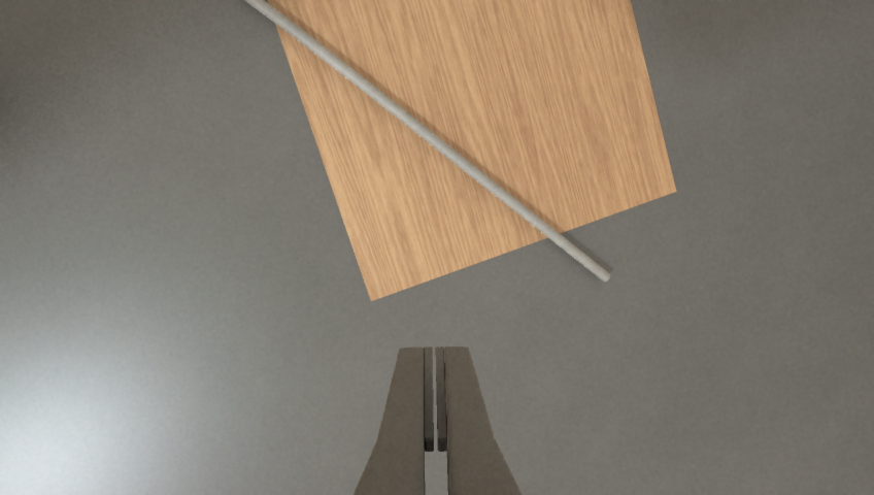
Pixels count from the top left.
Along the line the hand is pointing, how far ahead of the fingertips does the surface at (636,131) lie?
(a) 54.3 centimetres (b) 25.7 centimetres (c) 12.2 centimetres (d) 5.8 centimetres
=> (b) 25.7 centimetres
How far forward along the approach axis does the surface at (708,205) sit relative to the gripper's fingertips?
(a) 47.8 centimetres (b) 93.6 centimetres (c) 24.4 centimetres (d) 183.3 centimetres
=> (c) 24.4 centimetres
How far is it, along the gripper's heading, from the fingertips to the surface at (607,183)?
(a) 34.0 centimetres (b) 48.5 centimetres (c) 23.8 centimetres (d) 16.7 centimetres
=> (c) 23.8 centimetres
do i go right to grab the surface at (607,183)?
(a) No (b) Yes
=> (b) Yes
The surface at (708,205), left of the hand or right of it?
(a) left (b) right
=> (b) right
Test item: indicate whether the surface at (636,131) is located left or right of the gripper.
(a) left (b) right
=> (b) right
